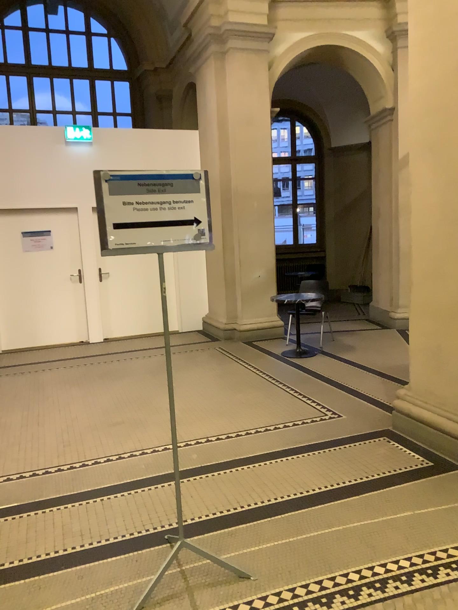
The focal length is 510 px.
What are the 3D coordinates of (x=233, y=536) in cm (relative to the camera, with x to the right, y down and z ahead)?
(3, 115, 245)

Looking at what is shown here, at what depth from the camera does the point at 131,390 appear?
488 cm

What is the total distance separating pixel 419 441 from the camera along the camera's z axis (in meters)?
3.39

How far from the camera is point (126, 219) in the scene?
6.57 ft

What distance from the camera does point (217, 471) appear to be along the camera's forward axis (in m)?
3.14

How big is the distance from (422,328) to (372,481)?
1.13 meters

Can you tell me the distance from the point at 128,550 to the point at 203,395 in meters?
2.36

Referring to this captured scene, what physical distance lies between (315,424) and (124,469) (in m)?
1.47

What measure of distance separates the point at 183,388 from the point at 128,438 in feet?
4.13

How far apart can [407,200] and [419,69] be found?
0.85m

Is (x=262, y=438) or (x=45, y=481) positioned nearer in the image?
(x=45, y=481)

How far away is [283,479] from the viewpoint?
302 centimetres

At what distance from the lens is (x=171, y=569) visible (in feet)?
7.30

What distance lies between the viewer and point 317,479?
9.82 ft

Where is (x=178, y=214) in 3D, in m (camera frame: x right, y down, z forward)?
(-0.20, -0.34, 2.07)

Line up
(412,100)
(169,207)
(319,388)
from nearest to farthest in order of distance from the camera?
(169,207) < (412,100) < (319,388)

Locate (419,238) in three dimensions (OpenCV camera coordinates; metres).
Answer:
(1.29, -0.41, 3.42)

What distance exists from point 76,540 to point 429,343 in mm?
2458

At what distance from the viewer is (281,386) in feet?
16.0

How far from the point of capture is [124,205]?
2.00 m

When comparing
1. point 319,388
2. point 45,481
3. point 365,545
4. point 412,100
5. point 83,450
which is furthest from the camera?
point 319,388

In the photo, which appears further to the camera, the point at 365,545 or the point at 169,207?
the point at 365,545
